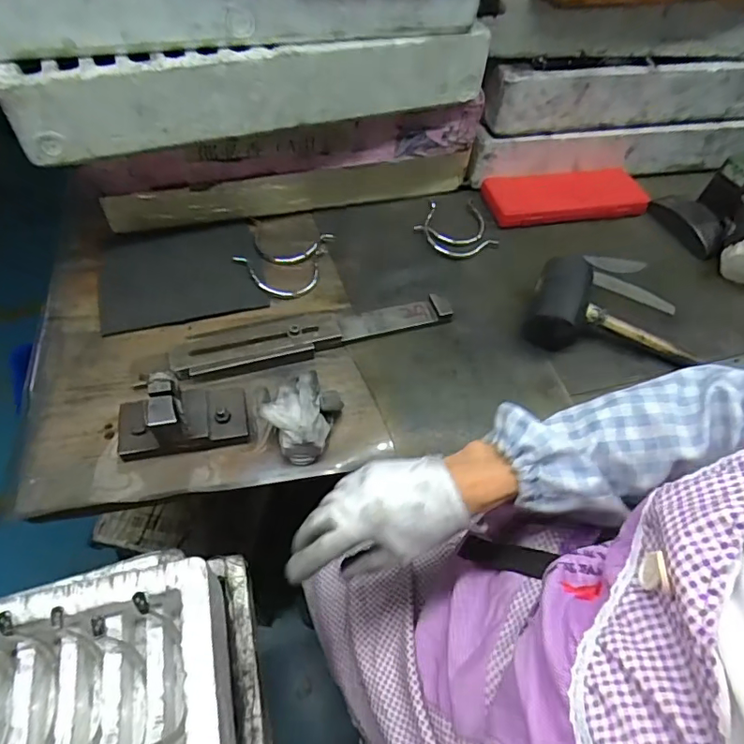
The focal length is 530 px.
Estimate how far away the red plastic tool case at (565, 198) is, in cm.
86.5
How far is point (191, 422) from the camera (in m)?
0.511
